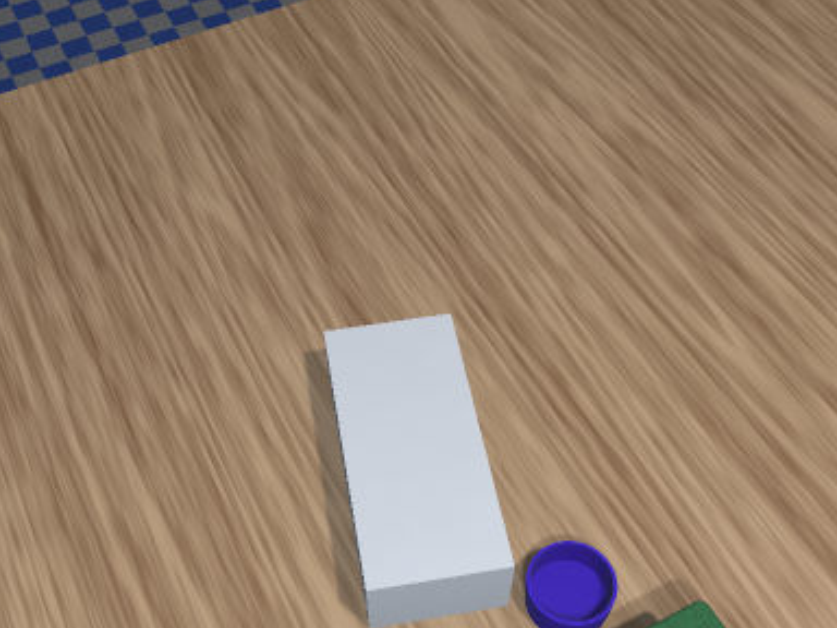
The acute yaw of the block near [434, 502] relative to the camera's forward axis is 11°.
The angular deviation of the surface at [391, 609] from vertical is 0°.
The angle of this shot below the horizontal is 52°.
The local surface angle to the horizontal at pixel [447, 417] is 0°.
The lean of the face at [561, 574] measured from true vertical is 89°.
